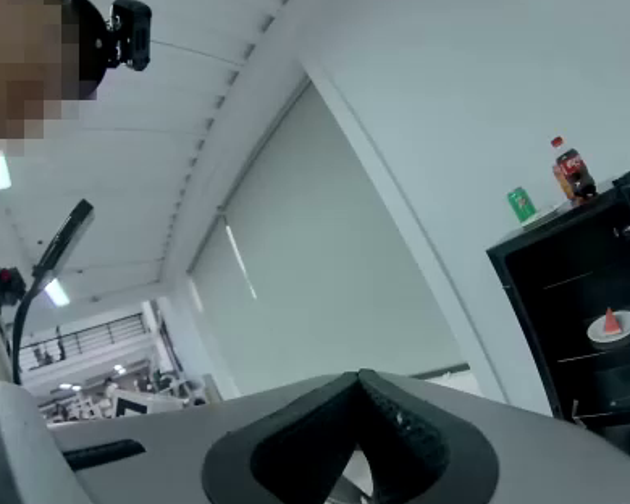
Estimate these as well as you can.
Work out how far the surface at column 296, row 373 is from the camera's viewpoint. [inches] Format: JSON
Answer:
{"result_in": 85.5}
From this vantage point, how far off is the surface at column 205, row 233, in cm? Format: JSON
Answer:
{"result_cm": 296.5}
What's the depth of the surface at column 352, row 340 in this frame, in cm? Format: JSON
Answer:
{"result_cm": 161.5}
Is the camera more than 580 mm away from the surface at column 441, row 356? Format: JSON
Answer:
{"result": true}
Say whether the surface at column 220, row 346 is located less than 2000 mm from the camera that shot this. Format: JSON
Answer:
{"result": false}
